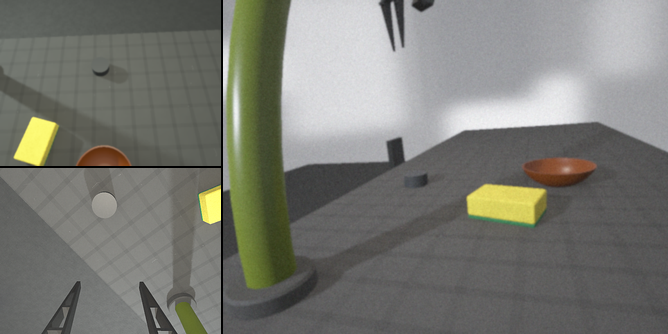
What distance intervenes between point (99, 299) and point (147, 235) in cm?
138.6

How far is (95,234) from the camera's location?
416mm

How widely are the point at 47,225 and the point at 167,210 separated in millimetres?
1162

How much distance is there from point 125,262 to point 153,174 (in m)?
0.239

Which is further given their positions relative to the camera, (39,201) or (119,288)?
(119,288)

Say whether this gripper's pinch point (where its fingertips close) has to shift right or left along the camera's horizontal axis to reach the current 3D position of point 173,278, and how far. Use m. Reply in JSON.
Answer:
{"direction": "right", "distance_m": 0.194}

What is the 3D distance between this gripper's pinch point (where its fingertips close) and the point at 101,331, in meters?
2.017

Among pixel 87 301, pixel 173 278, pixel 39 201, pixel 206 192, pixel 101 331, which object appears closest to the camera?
pixel 206 192

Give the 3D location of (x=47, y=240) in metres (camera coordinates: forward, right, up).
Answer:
(1.378, -0.568, 0.095)

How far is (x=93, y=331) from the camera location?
1870mm

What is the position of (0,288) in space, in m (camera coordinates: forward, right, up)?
(1.612, -1.155, -0.397)

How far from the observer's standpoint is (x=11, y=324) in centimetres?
183.6

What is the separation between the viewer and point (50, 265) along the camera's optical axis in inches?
58.54

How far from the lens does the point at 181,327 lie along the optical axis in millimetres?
564

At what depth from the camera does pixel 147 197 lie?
1.230 feet

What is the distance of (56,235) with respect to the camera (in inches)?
53.46

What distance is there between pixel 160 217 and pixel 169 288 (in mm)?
235

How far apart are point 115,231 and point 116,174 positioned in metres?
0.137

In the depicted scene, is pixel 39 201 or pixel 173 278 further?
pixel 173 278

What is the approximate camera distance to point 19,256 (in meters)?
1.448

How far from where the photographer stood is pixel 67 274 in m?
1.527

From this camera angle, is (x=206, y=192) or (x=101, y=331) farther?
(x=101, y=331)

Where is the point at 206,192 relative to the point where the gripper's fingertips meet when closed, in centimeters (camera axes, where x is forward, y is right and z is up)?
(24.0, 22.0, 15.7)

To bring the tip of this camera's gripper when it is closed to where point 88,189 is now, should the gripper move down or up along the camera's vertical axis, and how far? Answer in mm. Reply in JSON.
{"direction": "up", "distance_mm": 172}

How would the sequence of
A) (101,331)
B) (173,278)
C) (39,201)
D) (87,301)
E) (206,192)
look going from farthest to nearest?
(101,331)
(87,301)
(173,278)
(39,201)
(206,192)

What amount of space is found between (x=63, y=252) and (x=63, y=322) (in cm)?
91.6

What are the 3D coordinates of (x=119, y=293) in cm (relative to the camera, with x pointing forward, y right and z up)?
(50.0, 2.9, -13.9)
